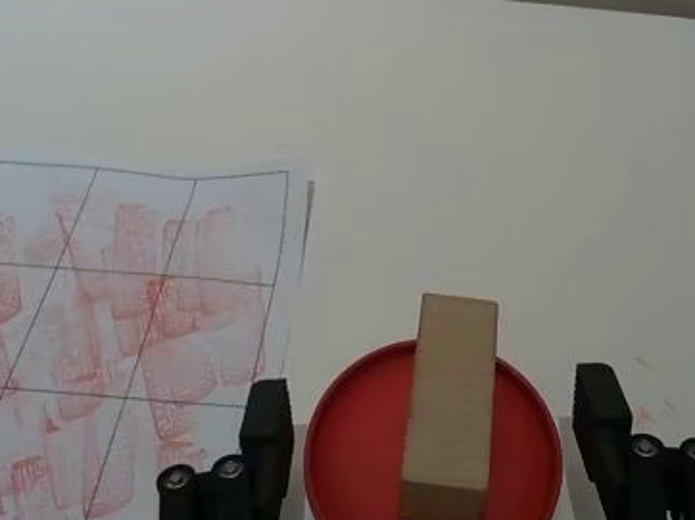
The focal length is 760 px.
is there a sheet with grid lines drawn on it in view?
Yes, on the left.
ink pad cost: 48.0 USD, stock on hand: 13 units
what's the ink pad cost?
The ink pad cost is 48.0 USD.
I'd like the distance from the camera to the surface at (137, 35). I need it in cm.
Maybe 28.5 centimetres.
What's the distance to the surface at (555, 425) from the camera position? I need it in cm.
That's 21.0 centimetres.
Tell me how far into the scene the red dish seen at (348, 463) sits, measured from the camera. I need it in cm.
Depth: 19.7 centimetres.
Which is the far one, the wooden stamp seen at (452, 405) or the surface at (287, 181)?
The farther one is the surface at (287, 181).
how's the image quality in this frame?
It's a bit dim and slightly soft, but the main objects are still clear.
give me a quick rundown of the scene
A light wooden block sits on a round red dish between two black gripper fingers. To the left is a white sheet with hand-drawn grid lines and lots of reddish stamped marks. The surface around them is plain white, with a few faint red smudges on the right.
